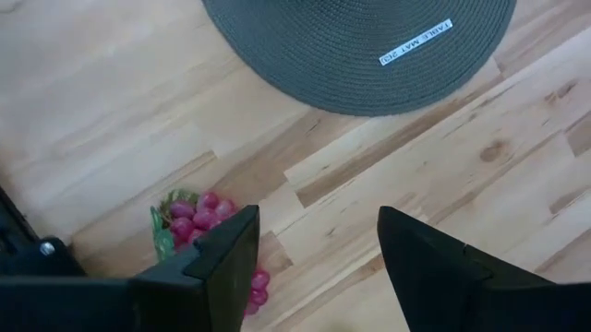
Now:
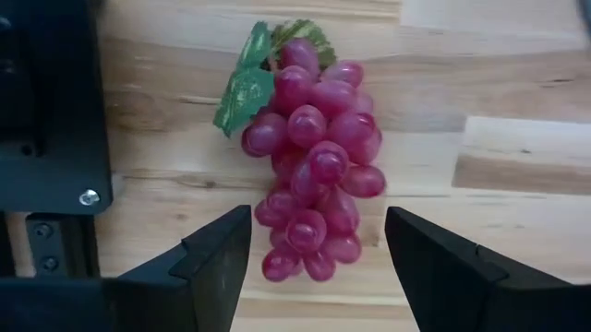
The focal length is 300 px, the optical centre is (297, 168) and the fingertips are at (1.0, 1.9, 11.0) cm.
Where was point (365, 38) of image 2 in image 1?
[207, 175]
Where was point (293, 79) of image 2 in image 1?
[180, 225]
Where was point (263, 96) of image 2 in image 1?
[170, 244]
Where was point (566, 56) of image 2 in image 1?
[305, 117]
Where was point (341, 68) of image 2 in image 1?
[204, 198]
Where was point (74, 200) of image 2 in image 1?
out of view
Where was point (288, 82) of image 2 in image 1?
[179, 228]
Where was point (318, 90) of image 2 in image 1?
[196, 220]
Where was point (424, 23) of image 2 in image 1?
[229, 149]
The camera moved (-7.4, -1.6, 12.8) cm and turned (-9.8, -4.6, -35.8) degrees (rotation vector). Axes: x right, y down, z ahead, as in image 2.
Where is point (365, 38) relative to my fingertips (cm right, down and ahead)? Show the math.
In image 1: (207, 175)
Lens distortion: small
Without the rotation = (207, 175) rotated by (9.8, 4.6, 35.8) degrees = (258, 80)
Parallax in x = 258 - 365 = -107 px
Pixels from centre = 258 - 297 = -39 px
Depth = (focal length * move right - pixels from centre * move ahead) / parallax = (300 * (-7.4) - (-39) * 12.8) / (-107) = (-2220 - (-499.2)) / (-107) = -1720.8 / (-107) = 16.1 cm
Right of the camera = (x - centre x) * depth / focal length = (365 - 297) * 16.1 / 300 = 3.6 cm
Down from the camera = (y - centre y) * depth / focal length = (38 - 168) * 16.1 / 300 = -7.0 cm
From the fingertips = (right, down, depth) - fingertips = (3.6, -7.0, 16.1) - (1.0, 1.9, 11.0) = (2.6, -8.9, 5.1) cm
Would closing now pinch that exact spot? no
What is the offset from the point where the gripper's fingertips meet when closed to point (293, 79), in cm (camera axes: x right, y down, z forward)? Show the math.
In image 1: (180, 225)
Lens distortion: small
Without the rotation = (180, 225) rotated by (9.8, 4.6, 35.8) degrees = (210, 106)
Parallax in x = 210 - 293 = -83 px
Pixels from centre = 210 - 297 = -87 px
Depth = (focal length * move right - pixels from centre * move ahead) / parallax = (300 * (-7.4) - (-87) * 12.8) / (-83) = (-2220 - (-1113.6)) / (-83) = -1106.4 / (-83) = 13.3 cm
Right of the camera = (x - centre x) * depth / focal length = (293 - 297) * 13.3 / 300 = -0.2 cm
Down from the camera = (y - centre y) * depth / focal length = (79 - 168) * 13.3 / 300 = -3.9 cm
From the fingertips = (right, down, depth) - fingertips = (-0.2, -3.9, 13.3) - (1.0, 1.9, 11.0) = (-1.2, -5.8, 2.3) cm
Would closing now pinch that exact spot? no
